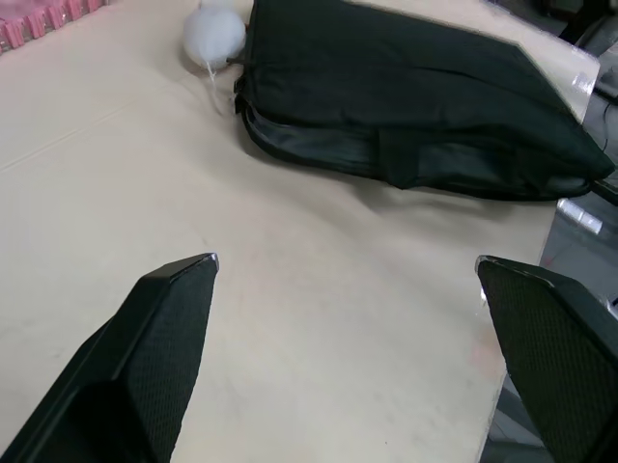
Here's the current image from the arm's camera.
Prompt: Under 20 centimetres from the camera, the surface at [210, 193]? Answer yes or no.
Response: No.

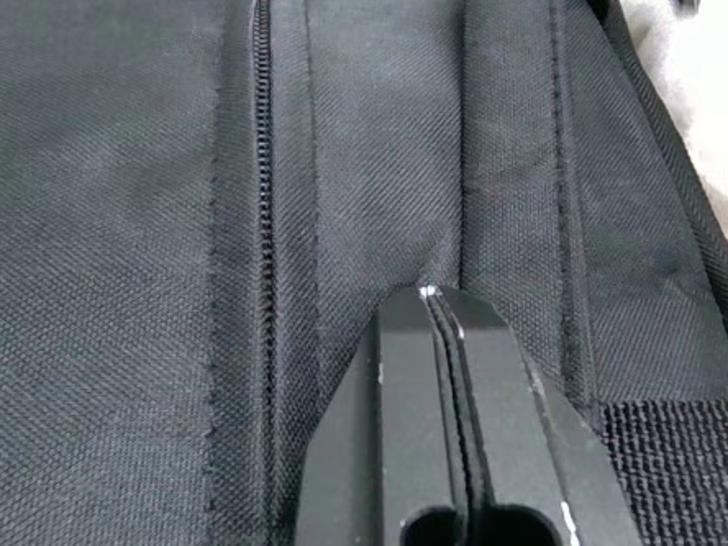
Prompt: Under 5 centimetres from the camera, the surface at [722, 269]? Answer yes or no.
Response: No.

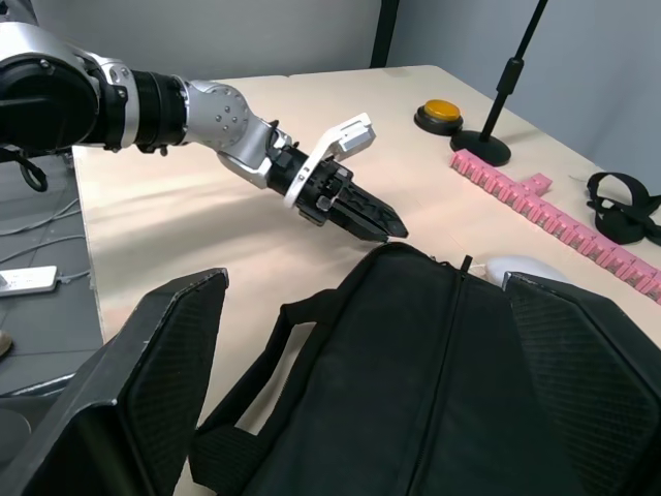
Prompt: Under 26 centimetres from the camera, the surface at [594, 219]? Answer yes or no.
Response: No.

